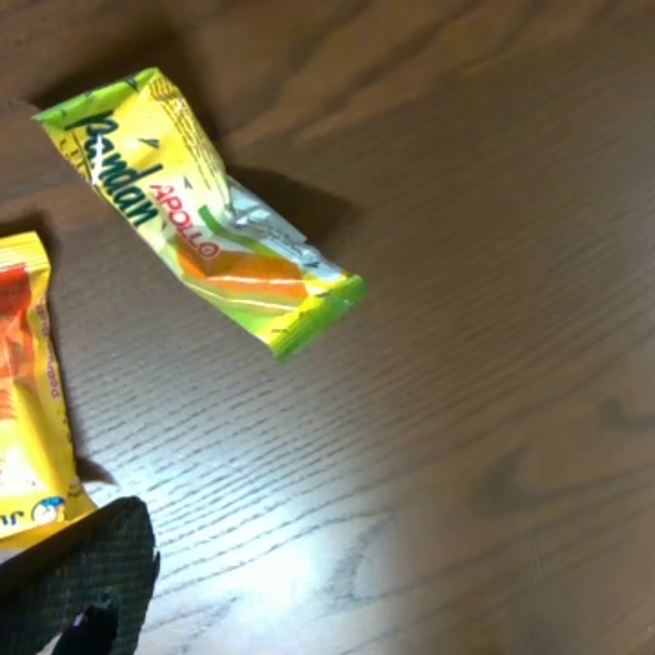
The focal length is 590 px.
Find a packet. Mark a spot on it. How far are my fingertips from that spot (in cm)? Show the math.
Where the fingertips would meet: pixel (408, 541), depth ~ 9.5 cm
Packet: pixel (126, 133), depth ~ 19.5 cm
Forward = object depth - fingertip depth = 19.5 - 9.5 = 10.0 cm
Right of the fingertips ~ -9.4 cm
Down from the fingertips ~ -9.8 cm
Distance = sqrt(forward**2 + right**2 + down**2) = sqrt(10.0**2 + (-9.4)**2 + (-9.8)**2) = 16.9 cm
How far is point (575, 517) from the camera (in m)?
0.333
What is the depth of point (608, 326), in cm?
30.6
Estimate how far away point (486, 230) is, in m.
0.272
